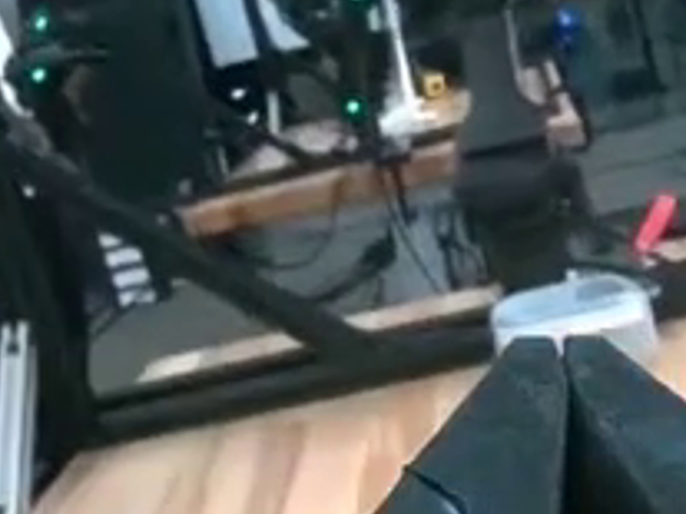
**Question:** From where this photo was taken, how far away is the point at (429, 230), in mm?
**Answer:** 2126 millimeters

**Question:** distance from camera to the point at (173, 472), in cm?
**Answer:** 76 centimeters

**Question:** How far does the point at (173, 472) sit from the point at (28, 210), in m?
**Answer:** 0.22 meters

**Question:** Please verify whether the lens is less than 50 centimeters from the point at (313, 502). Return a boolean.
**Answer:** False

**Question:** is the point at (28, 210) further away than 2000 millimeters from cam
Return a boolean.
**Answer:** False

